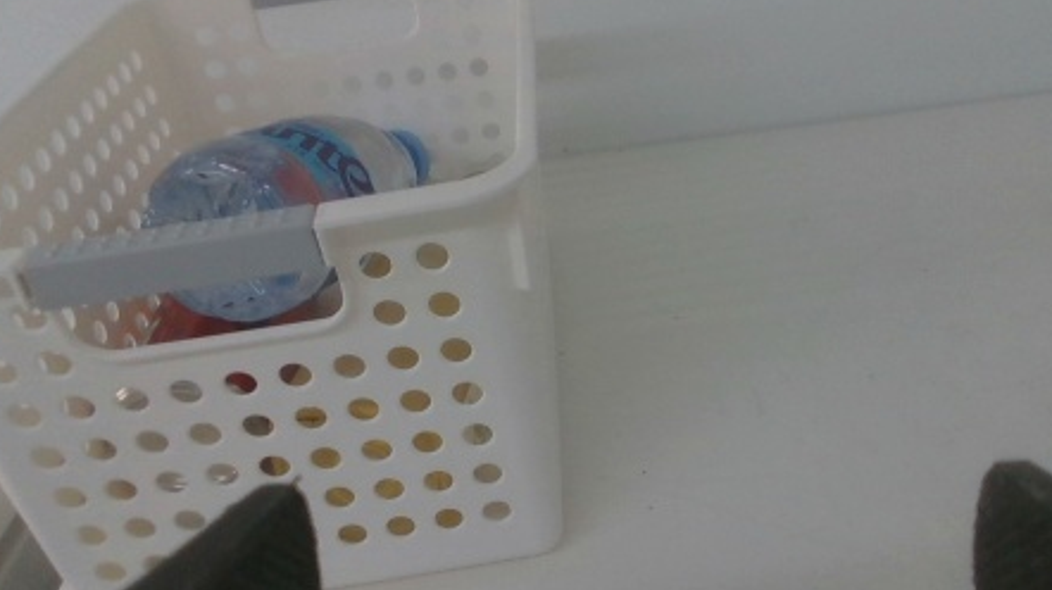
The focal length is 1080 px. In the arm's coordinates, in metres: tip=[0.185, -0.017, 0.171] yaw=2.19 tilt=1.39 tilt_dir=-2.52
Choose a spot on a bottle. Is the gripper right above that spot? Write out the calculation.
Bottle: at (308, 160)
Where the gripper would land: below the image
Offset right in the image ≈ -0.116 m
Offset up in the image ≈ 0.267 m
Image right, in the arm's axes = (cos(yaw), sin(yaw)) = (cos(2.19), sin(2.19)) = (-0.580, 0.814)
Image up, in the arm's axes = (-sin(yaw), cos(yaw)) = (-0.814, -0.580)
Move = offset right * image right + offset up * image up = -0.116 * (-0.580, 0.814) + 0.267 * (-0.814, -0.580) = (-0.150, -0.249) m
Goal = tip + move = (0.185, -0.017) + (-0.150, -0.249) = (0.035, -0.266) m
Length of the move = sqrt((-0.150)^2 + (-0.249)^2) = 0.291 m
Lined up (within 0.02 m)? 0.291 >= 0.02, so no
